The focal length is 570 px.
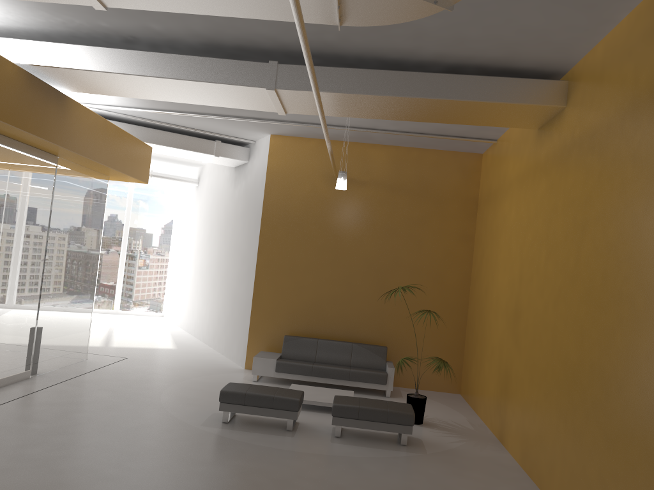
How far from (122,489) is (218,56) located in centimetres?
492

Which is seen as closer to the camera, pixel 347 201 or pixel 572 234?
pixel 572 234

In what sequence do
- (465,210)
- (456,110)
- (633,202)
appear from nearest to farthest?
1. (633,202)
2. (456,110)
3. (465,210)

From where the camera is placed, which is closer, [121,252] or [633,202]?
[633,202]

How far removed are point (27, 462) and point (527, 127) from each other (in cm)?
661

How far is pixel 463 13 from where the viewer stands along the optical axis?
5.20 m

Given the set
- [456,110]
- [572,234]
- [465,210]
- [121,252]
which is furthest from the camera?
[121,252]

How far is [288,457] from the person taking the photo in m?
6.03

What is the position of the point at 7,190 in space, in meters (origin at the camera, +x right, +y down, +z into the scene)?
(-4.13, -0.71, 7.34)

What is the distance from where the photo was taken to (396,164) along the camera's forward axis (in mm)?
10709

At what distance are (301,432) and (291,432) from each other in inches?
4.8

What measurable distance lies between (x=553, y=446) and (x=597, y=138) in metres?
3.03

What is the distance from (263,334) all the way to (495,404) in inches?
179

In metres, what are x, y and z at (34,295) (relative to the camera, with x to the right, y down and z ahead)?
(-4.23, 0.73, 8.18)

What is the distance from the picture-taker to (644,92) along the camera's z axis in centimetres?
445

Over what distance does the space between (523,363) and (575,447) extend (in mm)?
1823

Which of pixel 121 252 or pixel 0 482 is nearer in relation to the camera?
pixel 0 482

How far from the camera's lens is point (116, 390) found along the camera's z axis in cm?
810

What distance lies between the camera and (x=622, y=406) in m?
4.29

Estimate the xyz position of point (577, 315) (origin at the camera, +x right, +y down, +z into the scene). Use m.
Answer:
(2.36, 0.66, 5.33)

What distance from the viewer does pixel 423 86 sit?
6.35m

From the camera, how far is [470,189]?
34.8 ft

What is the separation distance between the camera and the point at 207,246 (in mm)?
14110
